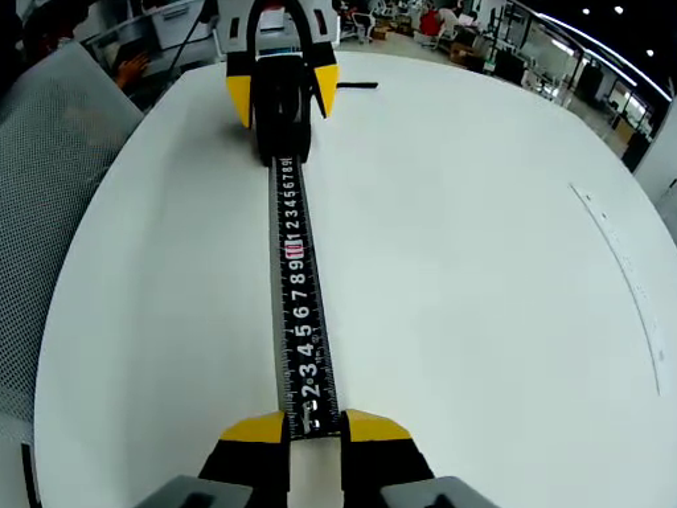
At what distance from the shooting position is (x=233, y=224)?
0.596 ft

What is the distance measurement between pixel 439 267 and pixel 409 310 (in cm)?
3.9

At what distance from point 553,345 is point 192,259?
0.827ft

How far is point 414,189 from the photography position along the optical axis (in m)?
0.215

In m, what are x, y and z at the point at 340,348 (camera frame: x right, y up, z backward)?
(0.001, -0.048, -0.138)

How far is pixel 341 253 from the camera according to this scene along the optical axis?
173mm

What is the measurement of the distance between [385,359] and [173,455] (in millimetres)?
123

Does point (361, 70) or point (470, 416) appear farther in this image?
point (361, 70)

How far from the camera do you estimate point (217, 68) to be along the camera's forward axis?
0.421 m

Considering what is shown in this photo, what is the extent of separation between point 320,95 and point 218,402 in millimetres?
230

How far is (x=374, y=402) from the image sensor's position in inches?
4.81

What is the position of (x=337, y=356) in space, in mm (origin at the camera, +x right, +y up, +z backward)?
(0, -52, -135)

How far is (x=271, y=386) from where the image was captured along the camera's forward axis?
123 millimetres

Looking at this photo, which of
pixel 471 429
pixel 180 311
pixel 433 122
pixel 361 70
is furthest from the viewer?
pixel 361 70

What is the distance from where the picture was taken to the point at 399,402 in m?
0.123

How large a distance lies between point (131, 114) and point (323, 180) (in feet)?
1.106

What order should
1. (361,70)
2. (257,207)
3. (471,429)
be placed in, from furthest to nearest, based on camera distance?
1. (361,70)
2. (257,207)
3. (471,429)

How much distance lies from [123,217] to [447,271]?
0.254m

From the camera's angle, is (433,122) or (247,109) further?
(433,122)

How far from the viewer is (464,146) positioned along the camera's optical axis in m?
0.272

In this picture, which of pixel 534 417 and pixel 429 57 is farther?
pixel 429 57

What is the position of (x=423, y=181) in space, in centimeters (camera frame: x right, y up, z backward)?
(7.2, 6.1, -22.2)

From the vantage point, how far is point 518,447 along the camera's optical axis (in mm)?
106
